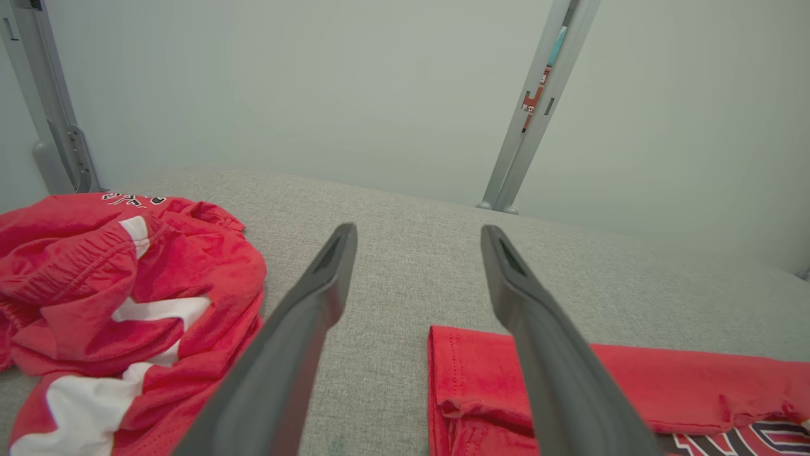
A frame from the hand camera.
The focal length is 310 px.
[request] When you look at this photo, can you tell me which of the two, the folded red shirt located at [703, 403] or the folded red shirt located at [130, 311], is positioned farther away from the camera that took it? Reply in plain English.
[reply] Between the folded red shirt located at [703, 403] and the folded red shirt located at [130, 311], the greater distance from the camera belongs to the folded red shirt located at [703, 403].
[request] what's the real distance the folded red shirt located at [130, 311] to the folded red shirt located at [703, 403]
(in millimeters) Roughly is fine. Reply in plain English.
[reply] The folded red shirt located at [703, 403] lies at a distance from the folded red shirt located at [130, 311] of about 372 mm.
